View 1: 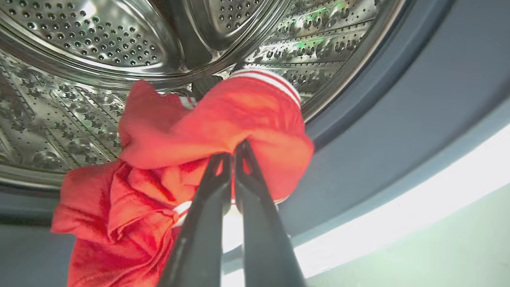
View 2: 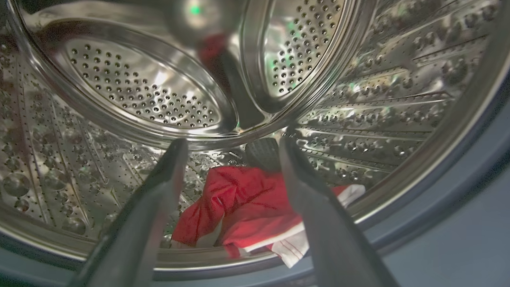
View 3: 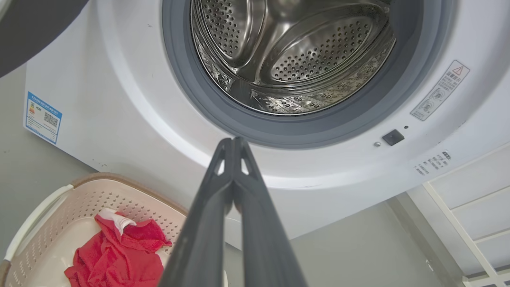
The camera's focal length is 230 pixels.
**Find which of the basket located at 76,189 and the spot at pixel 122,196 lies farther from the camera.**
the spot at pixel 122,196

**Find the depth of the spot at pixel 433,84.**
approximately 12 inches

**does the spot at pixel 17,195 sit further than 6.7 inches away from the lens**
yes

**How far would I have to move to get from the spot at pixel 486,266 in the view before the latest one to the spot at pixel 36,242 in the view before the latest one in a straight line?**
approximately 11 inches

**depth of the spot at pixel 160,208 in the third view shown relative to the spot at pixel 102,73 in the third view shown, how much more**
approximately 5 inches

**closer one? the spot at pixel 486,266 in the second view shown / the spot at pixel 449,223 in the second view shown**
the spot at pixel 486,266 in the second view shown

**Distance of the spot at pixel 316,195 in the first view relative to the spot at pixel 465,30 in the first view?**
approximately 6 inches

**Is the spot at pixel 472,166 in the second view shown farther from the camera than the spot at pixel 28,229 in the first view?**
yes

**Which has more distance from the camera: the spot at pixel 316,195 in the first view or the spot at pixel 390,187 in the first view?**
the spot at pixel 316,195 in the first view

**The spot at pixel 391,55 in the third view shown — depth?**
approximately 13 inches

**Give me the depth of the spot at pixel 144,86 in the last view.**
approximately 14 inches

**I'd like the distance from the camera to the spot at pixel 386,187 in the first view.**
approximately 7 inches

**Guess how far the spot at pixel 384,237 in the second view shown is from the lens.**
approximately 8 inches

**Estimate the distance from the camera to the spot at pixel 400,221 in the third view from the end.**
approximately 9 inches

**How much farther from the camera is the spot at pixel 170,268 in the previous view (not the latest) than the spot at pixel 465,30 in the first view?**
3 inches

